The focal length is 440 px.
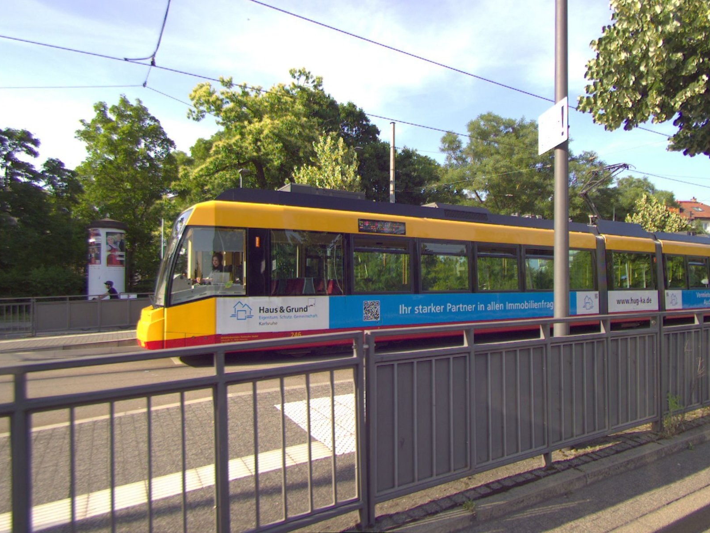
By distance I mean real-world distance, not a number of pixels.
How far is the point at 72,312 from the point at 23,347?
103 inches

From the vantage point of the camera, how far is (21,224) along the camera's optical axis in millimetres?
19553

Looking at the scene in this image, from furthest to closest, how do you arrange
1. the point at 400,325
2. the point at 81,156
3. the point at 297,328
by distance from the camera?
the point at 81,156, the point at 400,325, the point at 297,328

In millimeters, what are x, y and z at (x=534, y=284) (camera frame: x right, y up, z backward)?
(5045, -477, -12206)

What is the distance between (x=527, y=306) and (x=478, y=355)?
12.4 ft

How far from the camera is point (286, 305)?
854 centimetres

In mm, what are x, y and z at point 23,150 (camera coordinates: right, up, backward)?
(-15698, 5258, -20948)

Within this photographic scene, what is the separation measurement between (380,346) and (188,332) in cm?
431

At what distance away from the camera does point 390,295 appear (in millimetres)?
9694

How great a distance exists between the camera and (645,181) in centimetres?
3925

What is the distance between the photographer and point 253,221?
8371mm

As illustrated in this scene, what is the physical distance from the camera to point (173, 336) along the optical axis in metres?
7.81

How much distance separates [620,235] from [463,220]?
6.84 m

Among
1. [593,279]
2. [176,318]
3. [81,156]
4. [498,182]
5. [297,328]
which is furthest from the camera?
[498,182]

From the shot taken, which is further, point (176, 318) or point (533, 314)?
point (533, 314)

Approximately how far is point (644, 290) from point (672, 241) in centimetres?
281

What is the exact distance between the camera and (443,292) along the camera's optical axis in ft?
34.2

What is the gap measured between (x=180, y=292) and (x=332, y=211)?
331 cm

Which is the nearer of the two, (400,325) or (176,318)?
(176,318)

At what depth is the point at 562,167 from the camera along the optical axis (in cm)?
325

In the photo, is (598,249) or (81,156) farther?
(81,156)

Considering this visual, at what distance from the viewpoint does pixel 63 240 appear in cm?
2287

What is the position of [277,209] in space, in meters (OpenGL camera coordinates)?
(-1.52, 1.06, -8.56)
